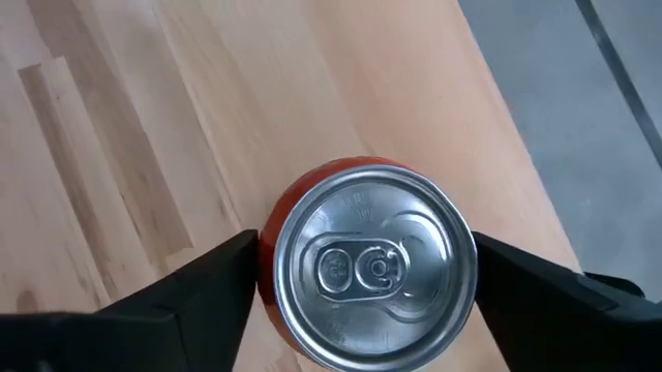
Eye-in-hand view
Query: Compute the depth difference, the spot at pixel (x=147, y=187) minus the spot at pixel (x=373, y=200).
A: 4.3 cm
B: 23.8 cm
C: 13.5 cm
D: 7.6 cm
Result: B
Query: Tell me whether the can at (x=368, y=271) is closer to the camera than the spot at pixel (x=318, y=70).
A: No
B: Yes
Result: B
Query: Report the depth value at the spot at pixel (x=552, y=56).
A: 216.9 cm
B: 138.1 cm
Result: B
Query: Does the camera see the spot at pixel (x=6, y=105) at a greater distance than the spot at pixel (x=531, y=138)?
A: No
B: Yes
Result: A
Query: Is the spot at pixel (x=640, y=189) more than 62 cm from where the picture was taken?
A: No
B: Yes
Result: B
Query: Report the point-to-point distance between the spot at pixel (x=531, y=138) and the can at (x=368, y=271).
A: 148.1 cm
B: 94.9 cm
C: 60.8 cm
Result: A
